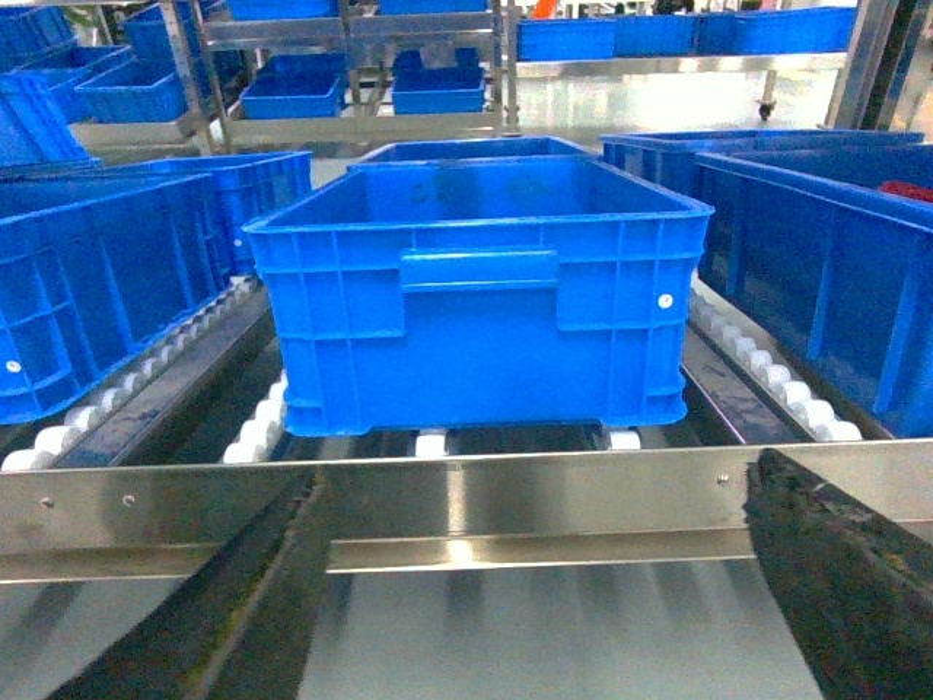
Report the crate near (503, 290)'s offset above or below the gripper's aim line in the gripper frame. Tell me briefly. Move the gripper 9.0 cm down.
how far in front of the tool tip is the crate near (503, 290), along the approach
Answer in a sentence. Along the tool axis, the crate near (503, 290) sits beyond the tool tip by 29.6 cm.
